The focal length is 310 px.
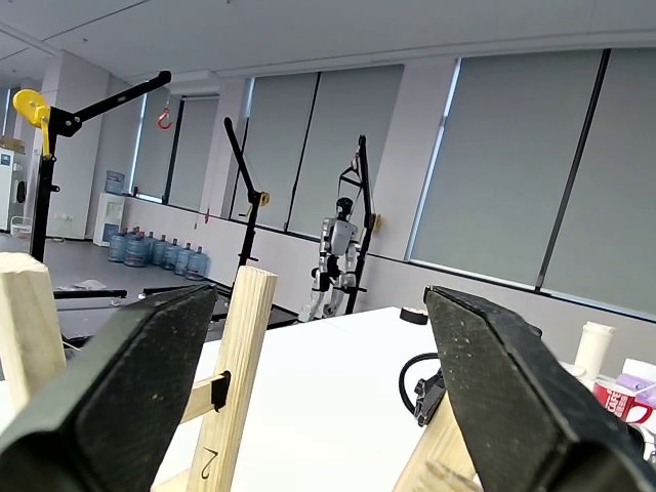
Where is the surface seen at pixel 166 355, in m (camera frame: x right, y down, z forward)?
(-0.037, 0.020, 0.071)

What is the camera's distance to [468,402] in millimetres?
73

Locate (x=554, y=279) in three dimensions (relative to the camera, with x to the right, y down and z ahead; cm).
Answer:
(150.6, 7.1, 207.5)

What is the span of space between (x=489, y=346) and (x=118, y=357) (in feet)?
0.237

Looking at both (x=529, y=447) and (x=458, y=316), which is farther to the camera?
(x=458, y=316)

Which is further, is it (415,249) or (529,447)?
(415,249)

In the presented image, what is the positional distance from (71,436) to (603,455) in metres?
0.076

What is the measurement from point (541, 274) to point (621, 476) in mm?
2494

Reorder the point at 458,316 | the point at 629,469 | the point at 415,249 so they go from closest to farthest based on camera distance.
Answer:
the point at 629,469
the point at 458,316
the point at 415,249

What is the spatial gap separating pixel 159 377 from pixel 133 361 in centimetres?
1.1

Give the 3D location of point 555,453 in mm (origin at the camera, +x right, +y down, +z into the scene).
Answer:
(35, 28, 47)

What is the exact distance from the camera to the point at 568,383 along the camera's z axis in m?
0.054

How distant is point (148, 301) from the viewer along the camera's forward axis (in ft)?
0.243

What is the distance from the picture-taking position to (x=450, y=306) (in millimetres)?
83

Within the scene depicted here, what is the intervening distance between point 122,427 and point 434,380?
0.246m

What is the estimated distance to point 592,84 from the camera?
1984 mm

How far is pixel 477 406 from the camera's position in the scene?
0.228 ft

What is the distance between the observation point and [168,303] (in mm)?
74

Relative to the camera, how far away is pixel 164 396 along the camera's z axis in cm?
7.1

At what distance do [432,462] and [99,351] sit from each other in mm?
240

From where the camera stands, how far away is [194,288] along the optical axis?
8.8 cm

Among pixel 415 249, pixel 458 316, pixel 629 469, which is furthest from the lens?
pixel 415 249

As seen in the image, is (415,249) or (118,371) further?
(415,249)
